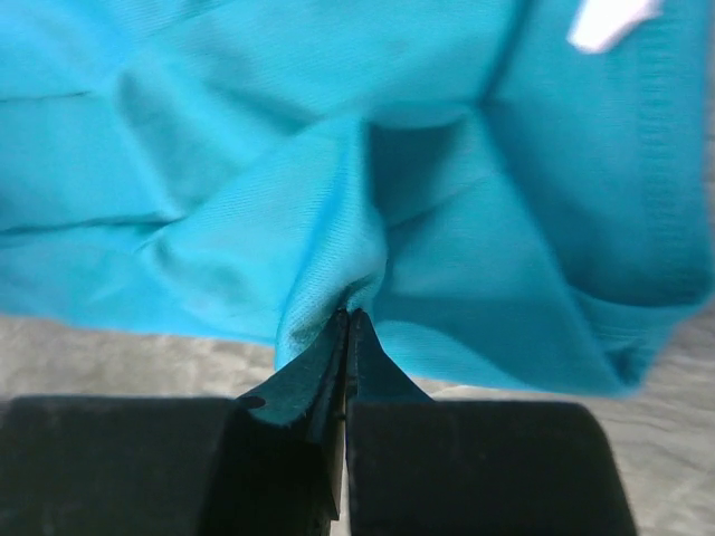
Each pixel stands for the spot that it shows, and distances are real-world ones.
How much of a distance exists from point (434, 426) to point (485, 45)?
0.115m

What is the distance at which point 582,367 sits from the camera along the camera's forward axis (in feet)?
0.471

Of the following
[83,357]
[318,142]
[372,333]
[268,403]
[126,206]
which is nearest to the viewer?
[268,403]

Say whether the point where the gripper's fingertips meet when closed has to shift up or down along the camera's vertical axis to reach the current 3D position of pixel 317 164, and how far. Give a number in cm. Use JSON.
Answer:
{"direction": "up", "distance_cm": 5.2}

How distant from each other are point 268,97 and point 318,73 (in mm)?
21

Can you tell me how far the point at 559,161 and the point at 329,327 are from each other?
82 millimetres

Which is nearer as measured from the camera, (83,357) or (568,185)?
(568,185)

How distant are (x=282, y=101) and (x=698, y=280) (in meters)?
0.139

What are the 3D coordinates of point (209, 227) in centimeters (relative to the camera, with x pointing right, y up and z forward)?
(-6.2, 1.5, 17.5)

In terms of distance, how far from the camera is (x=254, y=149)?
163 millimetres

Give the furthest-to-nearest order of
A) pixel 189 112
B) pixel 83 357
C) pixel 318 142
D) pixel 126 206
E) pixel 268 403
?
pixel 83 357 > pixel 126 206 > pixel 189 112 > pixel 318 142 > pixel 268 403

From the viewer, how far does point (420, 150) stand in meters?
0.139

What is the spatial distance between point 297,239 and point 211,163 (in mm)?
50

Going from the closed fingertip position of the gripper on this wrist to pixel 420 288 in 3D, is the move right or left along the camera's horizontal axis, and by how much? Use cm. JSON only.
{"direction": "right", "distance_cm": 2.5}

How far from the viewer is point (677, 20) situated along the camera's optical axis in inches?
3.98

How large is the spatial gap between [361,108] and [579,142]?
6.6 cm

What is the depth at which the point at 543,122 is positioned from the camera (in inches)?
4.91

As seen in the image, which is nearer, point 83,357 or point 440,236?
point 440,236

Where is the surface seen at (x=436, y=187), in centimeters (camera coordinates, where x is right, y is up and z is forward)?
(2.3, 2.6, 14.5)

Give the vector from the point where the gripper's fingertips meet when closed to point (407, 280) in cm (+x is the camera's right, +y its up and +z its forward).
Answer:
(2.0, 1.3, 1.4)

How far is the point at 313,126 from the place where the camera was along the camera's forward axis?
0.480ft

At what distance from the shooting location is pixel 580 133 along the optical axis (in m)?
0.122

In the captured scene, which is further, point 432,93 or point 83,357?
point 83,357

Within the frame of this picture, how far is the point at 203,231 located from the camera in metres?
0.178

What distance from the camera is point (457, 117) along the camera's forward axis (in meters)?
0.131

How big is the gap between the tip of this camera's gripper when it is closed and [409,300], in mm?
27

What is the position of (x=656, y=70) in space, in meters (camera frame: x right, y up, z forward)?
(0.072, 0.048, 0.107)
